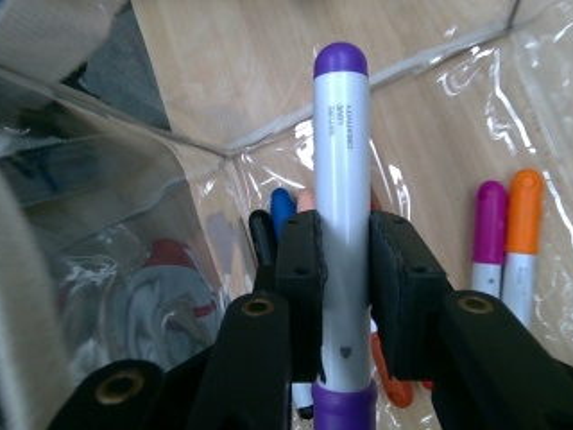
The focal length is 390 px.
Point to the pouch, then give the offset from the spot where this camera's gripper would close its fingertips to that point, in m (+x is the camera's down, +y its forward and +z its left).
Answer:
(199, 142), offset (-0.059, 0.175, 0.078)

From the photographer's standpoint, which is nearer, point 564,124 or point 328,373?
point 328,373

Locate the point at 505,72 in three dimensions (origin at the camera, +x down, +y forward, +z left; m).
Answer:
(-0.085, 0.224, -0.131)

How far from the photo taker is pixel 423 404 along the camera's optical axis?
230 mm

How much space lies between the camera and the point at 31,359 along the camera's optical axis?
6.5cm

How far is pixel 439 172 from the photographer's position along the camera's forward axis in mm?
234

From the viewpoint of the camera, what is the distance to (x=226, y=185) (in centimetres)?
27.8

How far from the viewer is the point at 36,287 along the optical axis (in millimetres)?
70

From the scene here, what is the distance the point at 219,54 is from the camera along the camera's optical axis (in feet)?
0.935

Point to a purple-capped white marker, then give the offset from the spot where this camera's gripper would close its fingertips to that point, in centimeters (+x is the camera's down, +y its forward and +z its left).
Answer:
(342, 162), offset (-2.1, -0.7, 0.0)

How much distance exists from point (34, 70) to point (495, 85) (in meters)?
0.229

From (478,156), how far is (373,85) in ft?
0.260

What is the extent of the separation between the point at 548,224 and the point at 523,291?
43 mm

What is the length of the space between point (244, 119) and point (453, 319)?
0.235m

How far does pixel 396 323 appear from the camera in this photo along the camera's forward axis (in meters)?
0.076

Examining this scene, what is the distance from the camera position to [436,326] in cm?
7.4

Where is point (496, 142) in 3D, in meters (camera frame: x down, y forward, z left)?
(-0.043, 0.224, -0.125)

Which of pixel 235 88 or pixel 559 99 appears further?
pixel 235 88

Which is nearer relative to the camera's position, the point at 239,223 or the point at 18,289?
the point at 18,289
